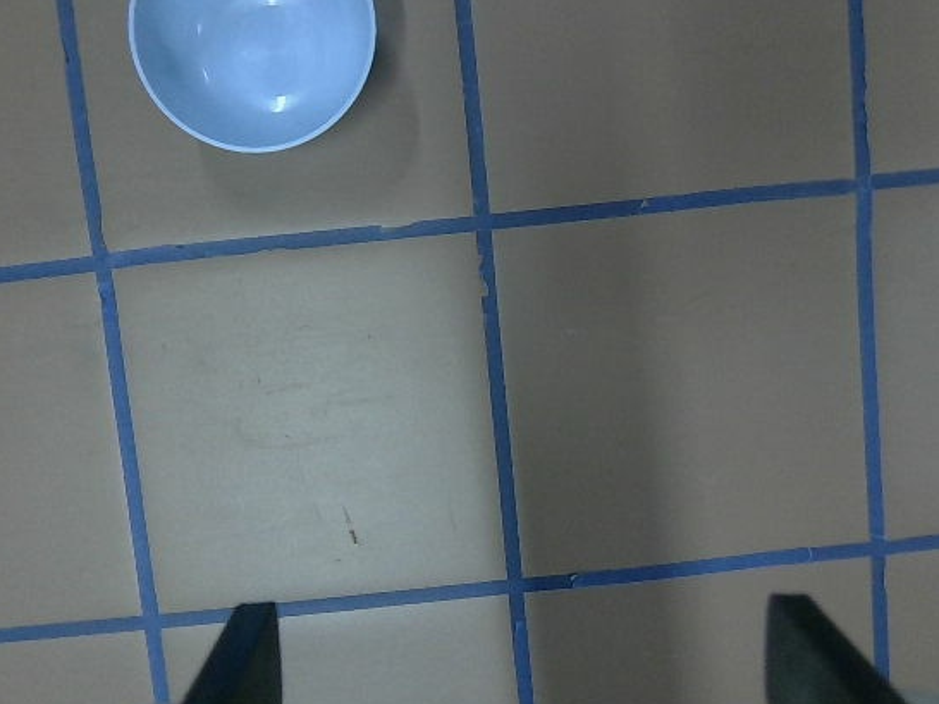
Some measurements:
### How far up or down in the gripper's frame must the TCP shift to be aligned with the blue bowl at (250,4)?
up: 0.215 meters

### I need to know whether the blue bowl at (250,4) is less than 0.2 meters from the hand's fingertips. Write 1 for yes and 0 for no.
0

